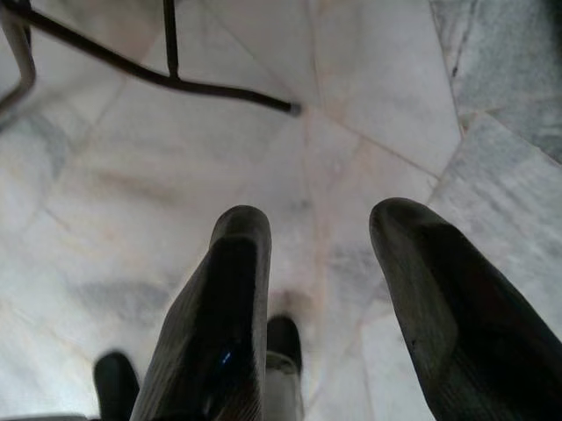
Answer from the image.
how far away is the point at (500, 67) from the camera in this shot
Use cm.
Roughly 68.7 centimeters.

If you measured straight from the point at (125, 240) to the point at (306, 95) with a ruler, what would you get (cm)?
The distance is about 44.3 centimeters.

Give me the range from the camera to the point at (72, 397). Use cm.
That's 63.3 centimeters.

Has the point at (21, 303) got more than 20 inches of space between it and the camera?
yes

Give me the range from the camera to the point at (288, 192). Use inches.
26.1 inches or so.

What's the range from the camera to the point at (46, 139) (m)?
The camera is 0.701 meters from the point at (46, 139).

